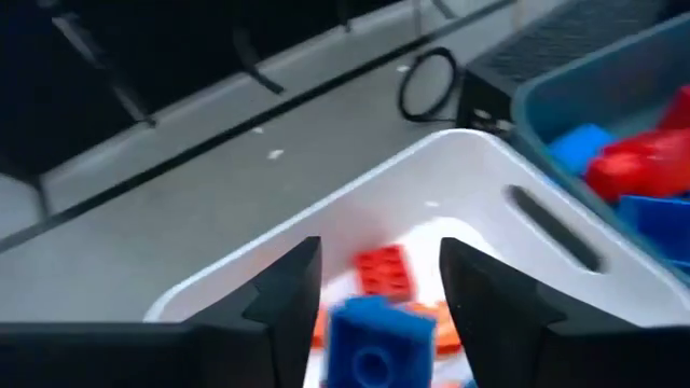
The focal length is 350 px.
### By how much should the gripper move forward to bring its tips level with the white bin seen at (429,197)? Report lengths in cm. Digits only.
12.0

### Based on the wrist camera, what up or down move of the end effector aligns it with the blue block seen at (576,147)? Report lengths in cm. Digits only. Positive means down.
-0.9

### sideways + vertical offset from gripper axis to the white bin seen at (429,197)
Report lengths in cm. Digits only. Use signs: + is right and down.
[+4.3, +2.3]

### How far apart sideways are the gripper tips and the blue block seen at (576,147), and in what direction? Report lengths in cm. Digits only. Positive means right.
+13.8

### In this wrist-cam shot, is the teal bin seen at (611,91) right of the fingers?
yes

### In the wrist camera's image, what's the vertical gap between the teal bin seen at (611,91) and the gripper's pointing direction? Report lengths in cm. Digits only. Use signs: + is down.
-4.3

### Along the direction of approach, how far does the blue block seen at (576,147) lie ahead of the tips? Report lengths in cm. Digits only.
12.8

